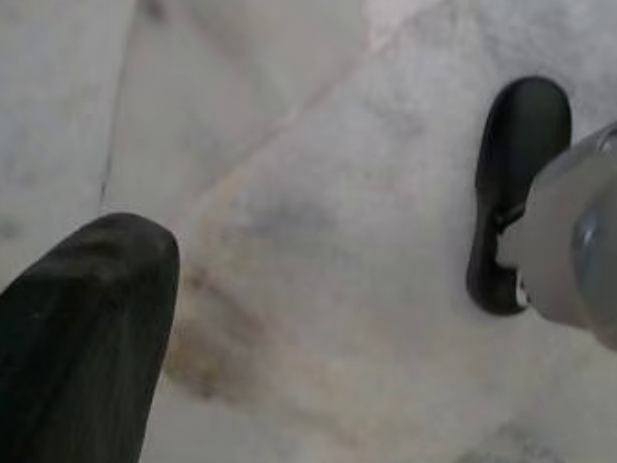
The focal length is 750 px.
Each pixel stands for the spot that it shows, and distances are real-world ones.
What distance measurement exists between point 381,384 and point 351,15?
30.3 centimetres

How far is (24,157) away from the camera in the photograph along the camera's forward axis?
2.102ft

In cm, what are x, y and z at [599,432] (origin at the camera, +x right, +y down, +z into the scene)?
(24.1, 16.7, 60.9)

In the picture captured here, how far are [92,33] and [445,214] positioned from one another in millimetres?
324

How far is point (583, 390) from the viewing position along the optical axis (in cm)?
60.5

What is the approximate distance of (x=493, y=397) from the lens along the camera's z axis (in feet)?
2.018

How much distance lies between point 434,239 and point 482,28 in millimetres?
172

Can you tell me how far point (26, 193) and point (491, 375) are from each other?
41.7 centimetres

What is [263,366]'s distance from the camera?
63.6cm

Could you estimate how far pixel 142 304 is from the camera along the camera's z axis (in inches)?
3.41

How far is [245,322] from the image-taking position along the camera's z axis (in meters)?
0.632

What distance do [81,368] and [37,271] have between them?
0.016 m

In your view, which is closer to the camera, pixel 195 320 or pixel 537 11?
pixel 537 11

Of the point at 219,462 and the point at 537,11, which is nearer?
the point at 537,11

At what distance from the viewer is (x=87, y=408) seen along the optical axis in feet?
0.232

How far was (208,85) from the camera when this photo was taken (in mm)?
610

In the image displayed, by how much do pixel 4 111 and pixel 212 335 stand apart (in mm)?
255

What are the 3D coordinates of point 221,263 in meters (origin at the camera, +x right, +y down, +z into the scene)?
(-0.072, 0.026, 0.628)

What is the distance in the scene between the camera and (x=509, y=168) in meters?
0.555

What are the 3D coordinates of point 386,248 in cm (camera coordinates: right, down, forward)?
(6.4, 1.4, 60.9)
